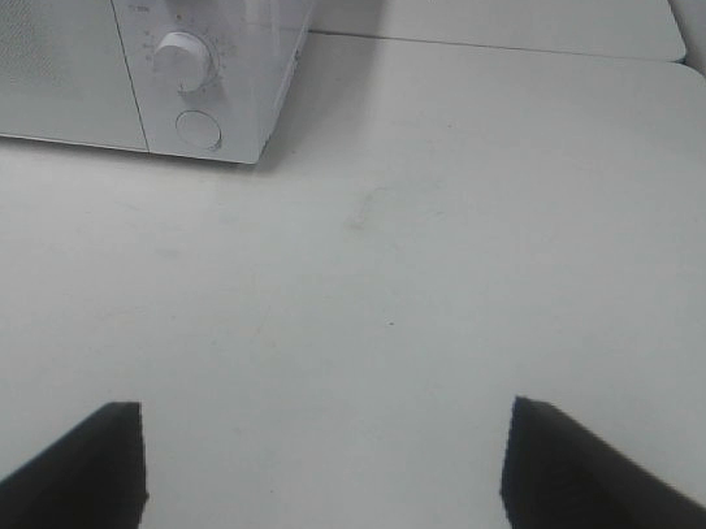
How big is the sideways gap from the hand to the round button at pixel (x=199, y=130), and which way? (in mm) left: 87
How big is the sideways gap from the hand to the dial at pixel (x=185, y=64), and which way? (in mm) left: 86
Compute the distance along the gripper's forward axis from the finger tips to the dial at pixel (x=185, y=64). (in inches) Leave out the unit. 14.6
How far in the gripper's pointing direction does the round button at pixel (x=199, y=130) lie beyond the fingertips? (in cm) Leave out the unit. 41.8
